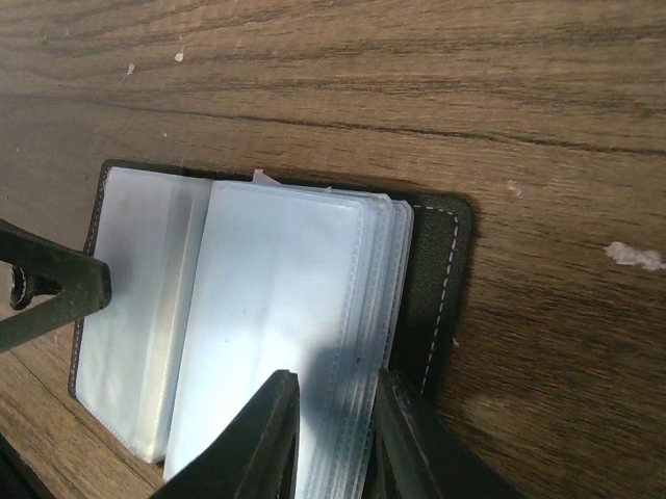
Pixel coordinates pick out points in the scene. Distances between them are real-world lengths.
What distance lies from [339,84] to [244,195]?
0.041 m

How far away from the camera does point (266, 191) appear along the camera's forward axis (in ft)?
0.353

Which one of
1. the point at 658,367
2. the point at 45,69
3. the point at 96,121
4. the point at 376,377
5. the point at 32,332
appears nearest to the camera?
the point at 658,367

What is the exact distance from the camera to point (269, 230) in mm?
106

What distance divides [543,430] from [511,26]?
8.8 centimetres

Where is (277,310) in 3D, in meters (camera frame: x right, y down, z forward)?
(-0.014, 0.015, 0.103)

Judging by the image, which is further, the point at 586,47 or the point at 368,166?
the point at 368,166

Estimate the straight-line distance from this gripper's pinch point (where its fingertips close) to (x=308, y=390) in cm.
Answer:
0.7

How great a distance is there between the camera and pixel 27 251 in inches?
5.13

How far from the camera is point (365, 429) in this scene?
0.308 feet

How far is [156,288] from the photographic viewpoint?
13.4 cm

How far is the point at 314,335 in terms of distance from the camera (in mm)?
97

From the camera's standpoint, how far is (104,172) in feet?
0.571

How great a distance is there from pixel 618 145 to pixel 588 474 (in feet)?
0.212

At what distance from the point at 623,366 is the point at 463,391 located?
3.1cm

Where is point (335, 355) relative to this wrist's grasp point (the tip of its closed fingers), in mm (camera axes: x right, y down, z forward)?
(-1, -10, -1)

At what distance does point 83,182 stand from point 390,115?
15.5cm

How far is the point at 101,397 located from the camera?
151mm

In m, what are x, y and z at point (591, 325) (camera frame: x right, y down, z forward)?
(0.051, 0.015, 0.079)

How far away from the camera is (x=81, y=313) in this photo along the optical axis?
0.134m

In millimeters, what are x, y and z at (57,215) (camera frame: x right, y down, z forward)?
(-136, -17, 200)

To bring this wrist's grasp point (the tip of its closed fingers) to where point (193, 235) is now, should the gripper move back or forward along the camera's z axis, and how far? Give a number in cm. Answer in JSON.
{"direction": "forward", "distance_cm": 3.4}

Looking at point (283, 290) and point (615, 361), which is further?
point (283, 290)

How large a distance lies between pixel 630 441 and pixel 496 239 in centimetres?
4.5

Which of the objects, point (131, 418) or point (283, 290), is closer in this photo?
point (283, 290)

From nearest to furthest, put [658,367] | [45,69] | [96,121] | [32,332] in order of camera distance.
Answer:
[658,367] < [32,332] < [96,121] < [45,69]

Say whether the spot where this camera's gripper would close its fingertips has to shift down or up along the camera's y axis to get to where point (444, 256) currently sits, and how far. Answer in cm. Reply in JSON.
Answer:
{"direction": "up", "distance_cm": 3.3}
